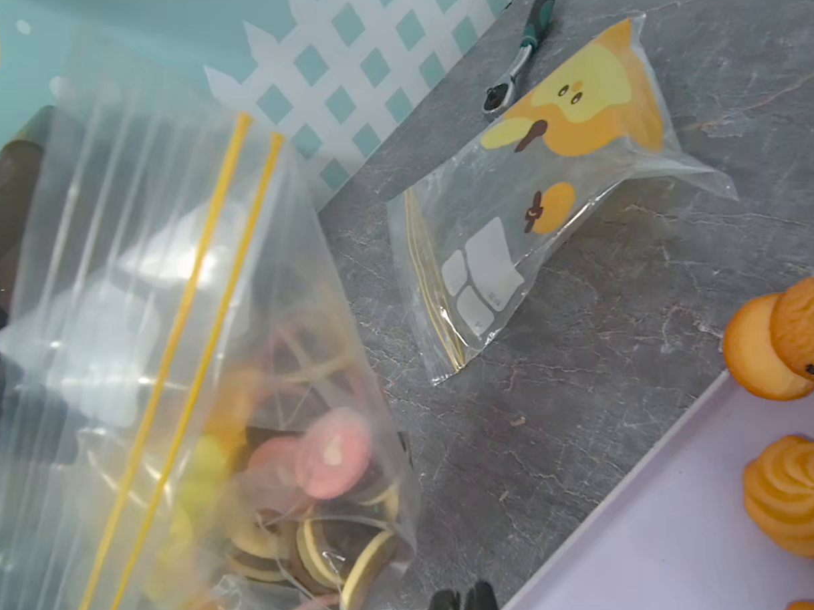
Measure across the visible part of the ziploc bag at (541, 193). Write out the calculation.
True size ≈ 20.5 cm
Edge pixels: (400, 283), (669, 114)
Size in the image = sqrt((669 - 400)^2 + (283 - 114)^2) = 318 px
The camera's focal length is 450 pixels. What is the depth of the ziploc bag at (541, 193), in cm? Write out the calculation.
Depth = focal length * true size / size in the image = 450 * 20.5 / 318 = 29.0 cm
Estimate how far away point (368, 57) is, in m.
0.545
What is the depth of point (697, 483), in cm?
19.4
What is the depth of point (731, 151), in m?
0.266
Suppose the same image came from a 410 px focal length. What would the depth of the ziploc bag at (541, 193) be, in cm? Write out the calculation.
Depth = focal length * true size / size in the image = 410 * 20.5 / 318 = 26.4 cm
